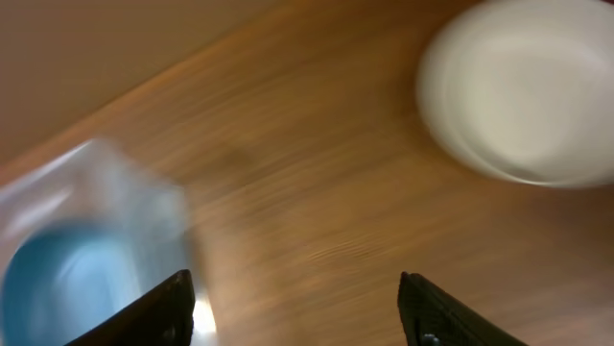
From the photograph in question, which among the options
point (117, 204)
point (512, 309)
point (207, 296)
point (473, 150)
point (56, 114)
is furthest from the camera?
point (56, 114)

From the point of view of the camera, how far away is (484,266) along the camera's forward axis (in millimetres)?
326

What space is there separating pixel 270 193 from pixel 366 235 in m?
0.13

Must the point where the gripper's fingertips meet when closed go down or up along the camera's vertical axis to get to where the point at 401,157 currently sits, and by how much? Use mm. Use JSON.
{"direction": "up", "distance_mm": 52}

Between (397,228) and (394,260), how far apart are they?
36 millimetres

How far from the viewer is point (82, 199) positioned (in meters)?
0.47

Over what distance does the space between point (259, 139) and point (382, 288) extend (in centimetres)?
24.0

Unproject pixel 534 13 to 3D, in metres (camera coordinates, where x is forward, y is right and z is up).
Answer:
(0.368, 0.276, 0.188)

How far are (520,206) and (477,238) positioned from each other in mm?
58

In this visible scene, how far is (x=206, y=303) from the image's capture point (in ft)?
1.27

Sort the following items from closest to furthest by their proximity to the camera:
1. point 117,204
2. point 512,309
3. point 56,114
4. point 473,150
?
point 512,309, point 473,150, point 117,204, point 56,114

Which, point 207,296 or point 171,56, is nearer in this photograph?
point 207,296

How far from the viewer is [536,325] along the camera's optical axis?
0.30 metres

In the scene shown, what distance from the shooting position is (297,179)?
0.40 meters

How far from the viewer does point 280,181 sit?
1.315 ft

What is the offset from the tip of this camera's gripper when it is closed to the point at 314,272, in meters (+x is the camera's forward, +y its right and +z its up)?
(0.270, 0.012, -0.083)

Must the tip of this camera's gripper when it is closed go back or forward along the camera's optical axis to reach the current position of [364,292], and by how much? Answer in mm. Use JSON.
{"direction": "forward", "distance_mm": 253}

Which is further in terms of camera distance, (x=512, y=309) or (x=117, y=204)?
(x=117, y=204)

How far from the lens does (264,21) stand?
0.46 metres

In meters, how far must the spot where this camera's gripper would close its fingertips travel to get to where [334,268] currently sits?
0.28

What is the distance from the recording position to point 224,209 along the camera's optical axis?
41.0 centimetres

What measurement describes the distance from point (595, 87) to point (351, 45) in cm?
28.0

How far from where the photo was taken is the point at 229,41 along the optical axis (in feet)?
1.54

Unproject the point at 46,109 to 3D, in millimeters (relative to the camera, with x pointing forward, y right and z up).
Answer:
(474, -397, 96)

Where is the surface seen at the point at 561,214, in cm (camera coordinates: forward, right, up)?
(32.1, 26.8, -4.5)

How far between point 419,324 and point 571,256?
0.34 m
